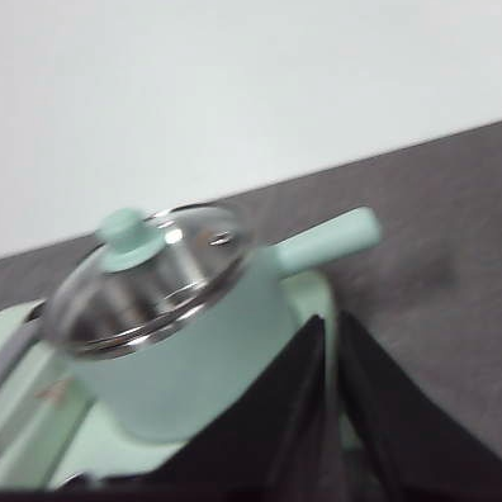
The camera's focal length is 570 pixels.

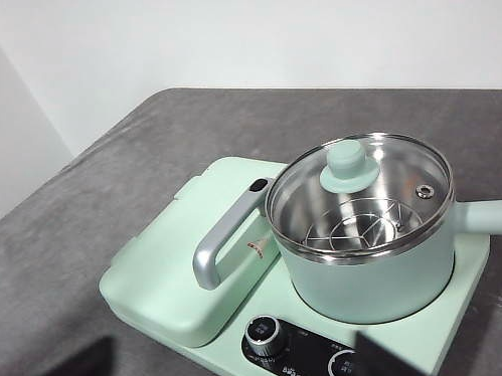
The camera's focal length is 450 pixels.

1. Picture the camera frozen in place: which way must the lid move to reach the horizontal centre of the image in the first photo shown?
right
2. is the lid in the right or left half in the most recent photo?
right
